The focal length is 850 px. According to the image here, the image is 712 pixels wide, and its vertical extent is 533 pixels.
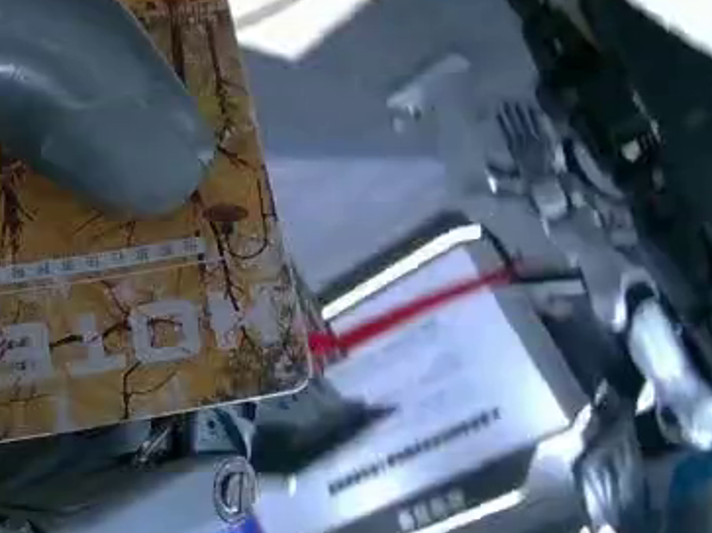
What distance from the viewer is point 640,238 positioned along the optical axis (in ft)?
6.377

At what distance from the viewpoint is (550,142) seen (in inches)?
79.42

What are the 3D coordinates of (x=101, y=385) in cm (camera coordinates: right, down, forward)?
(-3.5, 1.6, 11.3)

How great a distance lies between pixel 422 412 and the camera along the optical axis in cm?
521.4

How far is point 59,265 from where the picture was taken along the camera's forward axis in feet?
0.372

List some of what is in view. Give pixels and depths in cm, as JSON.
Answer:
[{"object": "yellow-brown patterned card", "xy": [116, 328], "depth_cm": 11.5}]

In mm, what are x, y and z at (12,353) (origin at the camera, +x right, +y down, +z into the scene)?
(-47, 12, 110)

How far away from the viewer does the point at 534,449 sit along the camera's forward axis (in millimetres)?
5211

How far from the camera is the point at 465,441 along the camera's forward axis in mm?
5218

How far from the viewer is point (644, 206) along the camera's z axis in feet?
6.420

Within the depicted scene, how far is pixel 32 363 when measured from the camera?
110mm
